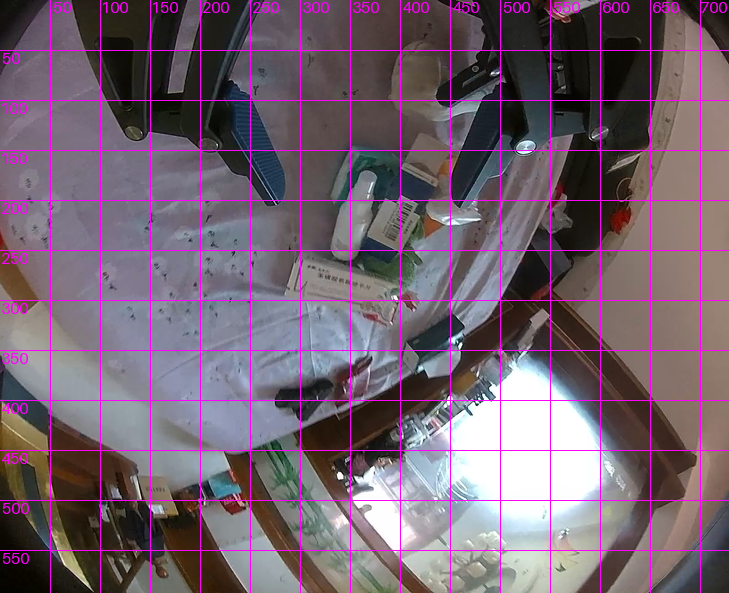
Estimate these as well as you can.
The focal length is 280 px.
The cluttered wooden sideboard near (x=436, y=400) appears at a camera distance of 90.6 cm.
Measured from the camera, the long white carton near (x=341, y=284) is 29.0 cm away.
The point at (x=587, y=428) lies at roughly 109.3 cm from the camera.
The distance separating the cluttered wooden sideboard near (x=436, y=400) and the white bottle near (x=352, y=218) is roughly 86.3 cm.
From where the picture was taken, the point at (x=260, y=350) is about 33.8 cm away.
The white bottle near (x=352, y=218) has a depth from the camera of 23.9 cm.
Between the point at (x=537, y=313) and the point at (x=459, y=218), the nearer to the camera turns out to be the point at (x=459, y=218).
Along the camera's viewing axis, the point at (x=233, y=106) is 6.1 cm out.
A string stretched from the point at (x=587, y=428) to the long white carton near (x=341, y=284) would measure 176.5 cm.
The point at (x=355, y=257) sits 28.4 cm from the camera.
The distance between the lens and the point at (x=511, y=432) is 157.2 cm.
